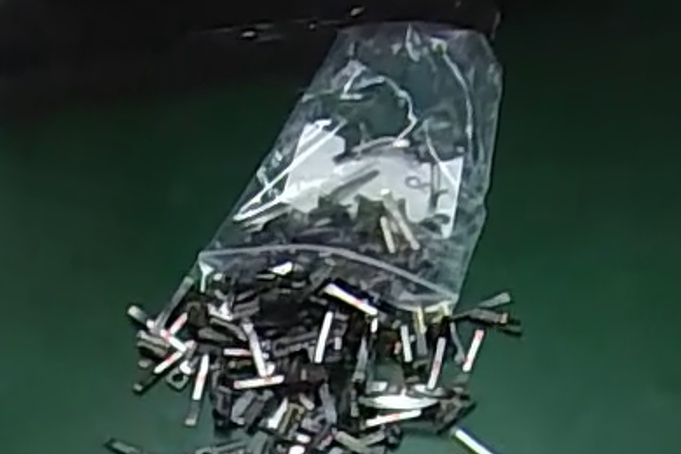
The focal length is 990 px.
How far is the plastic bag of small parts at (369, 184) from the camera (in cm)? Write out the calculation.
Endpoints: (451, 27), (397, 307)
Physical span ≈ 11.1 cm
Span in pixels = √((451 − 397)² + (307 − 27)²) = 285 px
Depth = focal length × physical span / span in pixels = 990 × 11.1 / 285 = 38.6 cm
